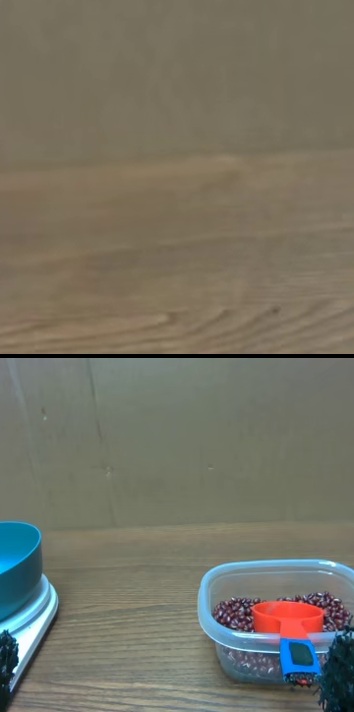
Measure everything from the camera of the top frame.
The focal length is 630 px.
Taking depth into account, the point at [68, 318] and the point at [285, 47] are 30.7 cm apart.
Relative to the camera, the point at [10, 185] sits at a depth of 64.2 cm.
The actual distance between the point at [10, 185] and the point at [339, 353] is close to 39.5 cm.
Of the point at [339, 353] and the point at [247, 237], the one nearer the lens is the point at [339, 353].
